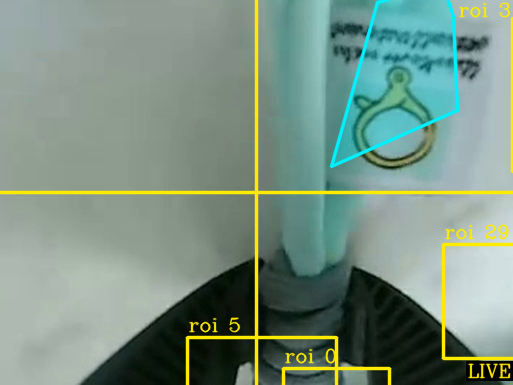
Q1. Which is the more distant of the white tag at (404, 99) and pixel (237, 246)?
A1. Pixel (237, 246) is further away.

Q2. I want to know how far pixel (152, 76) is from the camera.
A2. Pixel (152, 76) sits about 13.6 centimetres away.

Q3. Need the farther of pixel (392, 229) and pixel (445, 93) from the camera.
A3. It would be pixel (392, 229).

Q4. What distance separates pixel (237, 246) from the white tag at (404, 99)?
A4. ~5.2 centimetres

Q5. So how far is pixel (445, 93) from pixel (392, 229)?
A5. Estimated: 3.7 centimetres.

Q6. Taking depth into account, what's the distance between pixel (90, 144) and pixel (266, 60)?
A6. It's about 4.2 centimetres.

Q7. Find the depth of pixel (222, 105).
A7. The camera is 13.7 centimetres from pixel (222, 105).

